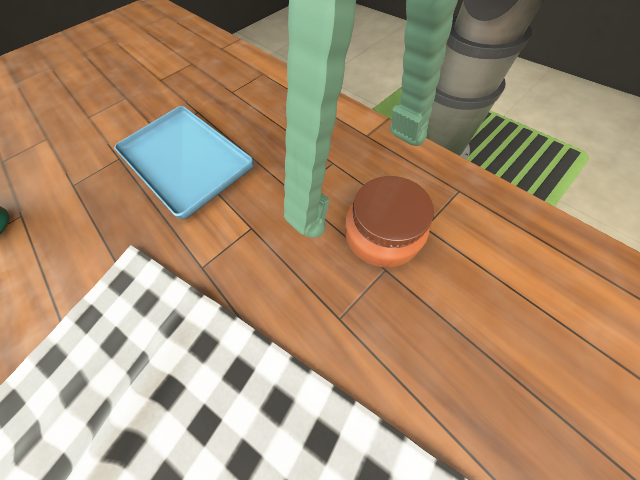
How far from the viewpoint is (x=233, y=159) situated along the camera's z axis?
0.36 metres

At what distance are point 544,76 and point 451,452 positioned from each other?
238.8 cm

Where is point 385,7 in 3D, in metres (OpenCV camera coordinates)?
(0.610, -2.166, 2.088)

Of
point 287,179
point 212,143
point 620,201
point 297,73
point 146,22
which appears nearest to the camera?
point 297,73

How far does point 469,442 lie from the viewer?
0.20 meters

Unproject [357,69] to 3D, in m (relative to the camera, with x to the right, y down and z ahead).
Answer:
(0.293, -1.333, 1.753)

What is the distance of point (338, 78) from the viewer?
114mm

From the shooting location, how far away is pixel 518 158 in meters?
0.62

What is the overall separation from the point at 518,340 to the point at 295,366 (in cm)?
22.9

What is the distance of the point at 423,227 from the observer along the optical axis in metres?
0.22

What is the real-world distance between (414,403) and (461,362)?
0.204 feet

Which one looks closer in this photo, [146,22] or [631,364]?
[631,364]

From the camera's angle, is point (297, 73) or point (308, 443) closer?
point (297, 73)

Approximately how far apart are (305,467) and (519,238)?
13.20 inches

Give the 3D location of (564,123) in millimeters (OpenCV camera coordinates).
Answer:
(1478, -704, 1356)

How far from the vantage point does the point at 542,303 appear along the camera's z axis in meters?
0.24

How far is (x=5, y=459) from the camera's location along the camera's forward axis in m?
0.21

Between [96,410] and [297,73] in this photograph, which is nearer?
[297,73]

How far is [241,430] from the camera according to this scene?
209 millimetres

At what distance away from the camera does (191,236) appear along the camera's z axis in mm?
310

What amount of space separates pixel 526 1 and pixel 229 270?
588 millimetres

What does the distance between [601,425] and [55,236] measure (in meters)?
0.67

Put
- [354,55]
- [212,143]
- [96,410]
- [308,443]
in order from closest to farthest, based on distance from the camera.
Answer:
[308,443] → [96,410] → [212,143] → [354,55]
